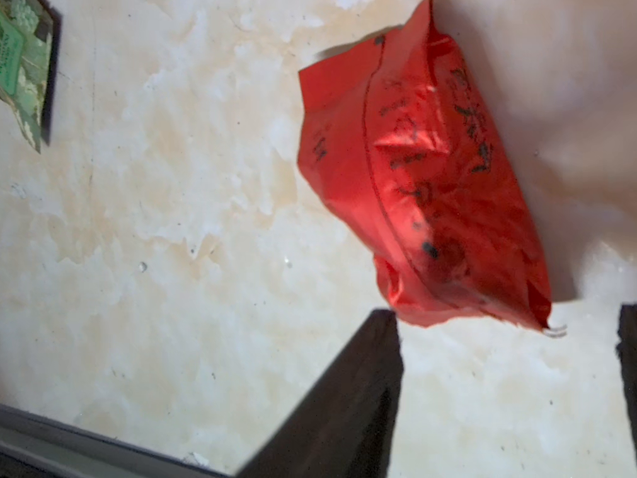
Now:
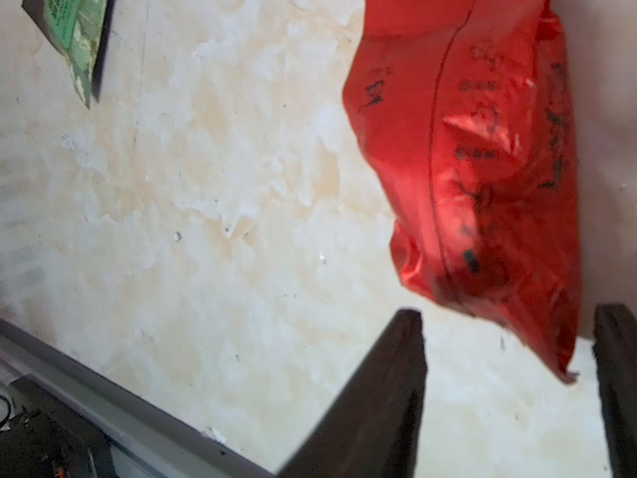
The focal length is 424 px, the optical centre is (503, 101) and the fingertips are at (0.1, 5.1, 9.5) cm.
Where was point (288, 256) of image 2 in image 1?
[255, 265]
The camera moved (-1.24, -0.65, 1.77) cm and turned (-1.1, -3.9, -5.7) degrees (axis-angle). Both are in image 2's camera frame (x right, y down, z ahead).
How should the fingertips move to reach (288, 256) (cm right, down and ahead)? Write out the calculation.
Same point in image 1: (255, 265)
Lens distortion: small
With the camera's turn undone = (255, 265) rotated by (1.1, 3.9, 5.7) degrees = (280, 227)
Parallax in y = 227 − 256 = -29 px
Pixels from centre = 227 − 101 = 126 px
Depth = (focal length × move down − pixels from centre × move ahead) ÷ parallax = (424 × (-0.65) − 126 × 1.77) ÷ (-29) = (-275.6 − 223.02) ÷ (-29) = -498.62 ÷ (-29) = 17.2 cm
Right of the camera ≈ -8.7 cm
Down from the camera ≈ 5.9 cm
Offset = (right, down, depth) − fingertips = (-8.7, 5.9, 17.2) − (0.1, 5.1, 9.5) = (-8.8, 0.8, 7.7) cm
Would the fingertips close on that exact spot? no
